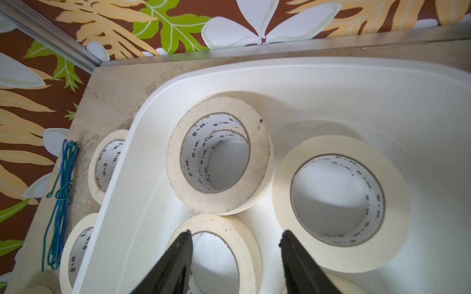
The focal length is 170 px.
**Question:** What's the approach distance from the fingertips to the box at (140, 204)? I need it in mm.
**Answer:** 93 millimetres.

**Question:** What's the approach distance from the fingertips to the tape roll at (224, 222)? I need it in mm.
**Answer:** 68 millimetres.

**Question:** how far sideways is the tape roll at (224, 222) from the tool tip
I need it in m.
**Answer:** Left 0.013 metres.

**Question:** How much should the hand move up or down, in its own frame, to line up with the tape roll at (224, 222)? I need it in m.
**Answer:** Down 0.065 metres.

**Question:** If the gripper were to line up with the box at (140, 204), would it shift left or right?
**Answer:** Left.

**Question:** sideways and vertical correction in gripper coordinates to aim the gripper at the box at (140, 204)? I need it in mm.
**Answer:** Left 120 millimetres, then down 66 millimetres.

